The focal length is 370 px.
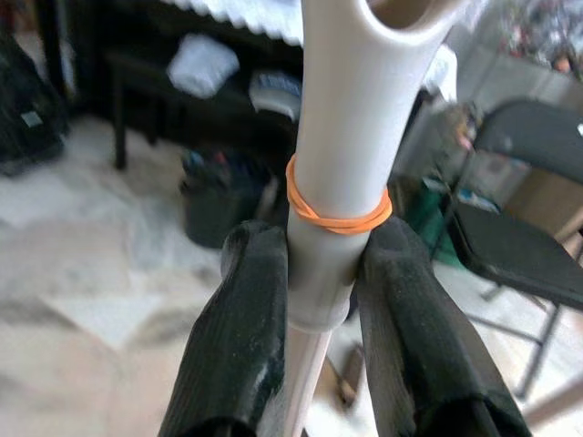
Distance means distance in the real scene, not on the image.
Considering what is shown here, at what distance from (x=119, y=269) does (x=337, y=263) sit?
108.2 centimetres

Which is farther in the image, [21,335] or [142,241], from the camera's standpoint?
[142,241]

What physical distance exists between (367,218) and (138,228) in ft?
3.991

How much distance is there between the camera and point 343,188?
0.074m

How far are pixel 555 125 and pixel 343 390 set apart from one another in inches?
35.68

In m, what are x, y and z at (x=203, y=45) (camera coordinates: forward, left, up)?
(1.132, 0.282, 0.520)

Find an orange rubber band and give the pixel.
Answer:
[335, 223]

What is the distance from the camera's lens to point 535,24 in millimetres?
1336

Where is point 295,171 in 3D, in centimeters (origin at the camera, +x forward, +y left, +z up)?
(8.0, 0.0, 1.0)

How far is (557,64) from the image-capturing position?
1374mm

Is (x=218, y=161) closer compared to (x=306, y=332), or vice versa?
(x=306, y=332)

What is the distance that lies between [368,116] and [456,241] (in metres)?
1.018

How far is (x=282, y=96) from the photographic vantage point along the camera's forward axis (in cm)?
111.7

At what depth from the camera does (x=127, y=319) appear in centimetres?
93.1

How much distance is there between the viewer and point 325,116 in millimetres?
67

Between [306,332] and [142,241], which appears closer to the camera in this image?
[306,332]

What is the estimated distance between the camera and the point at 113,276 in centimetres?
101.2

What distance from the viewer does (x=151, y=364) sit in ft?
2.852
